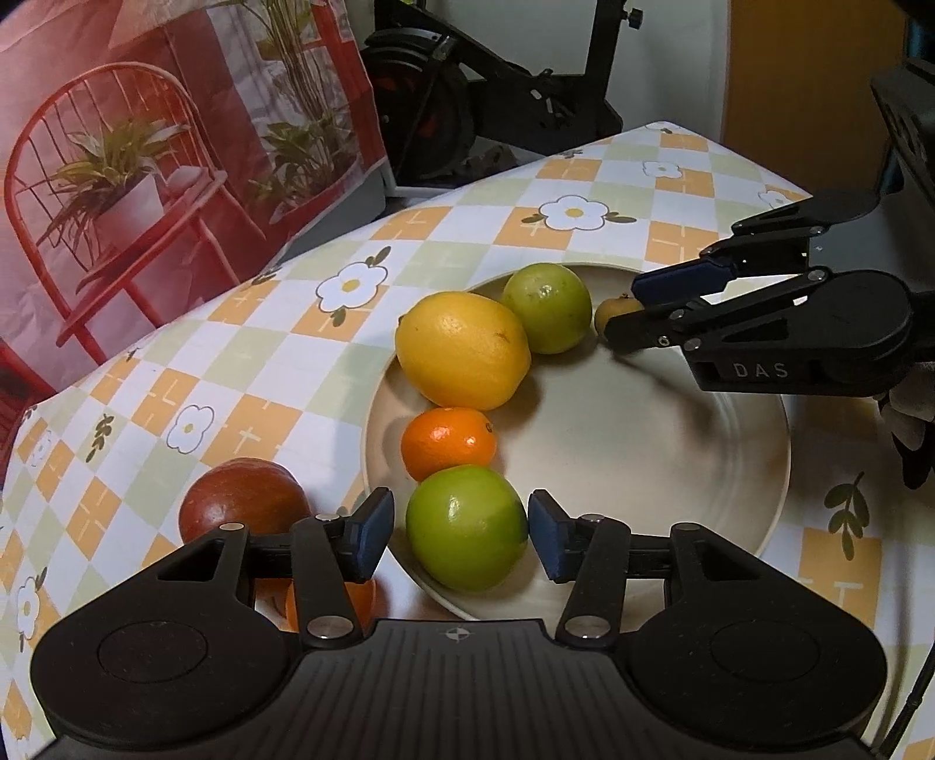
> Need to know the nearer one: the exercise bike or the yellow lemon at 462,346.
yellow lemon
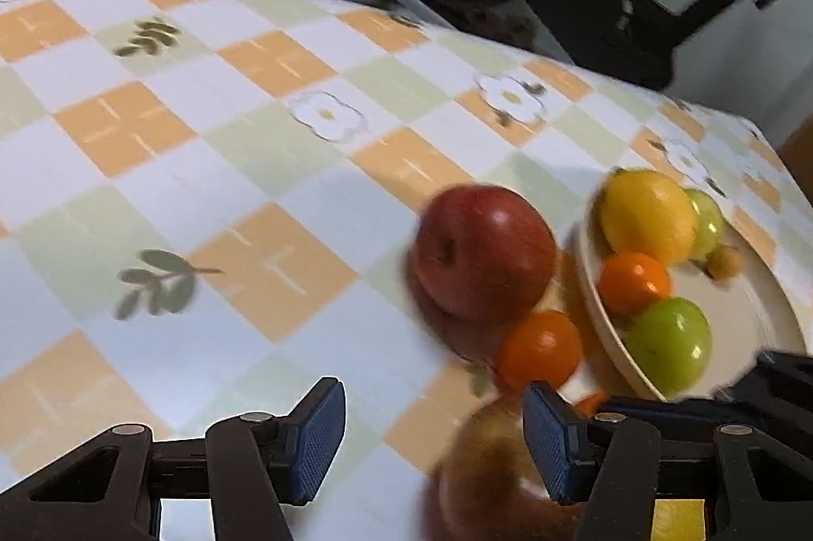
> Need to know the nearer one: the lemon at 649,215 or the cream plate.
lemon
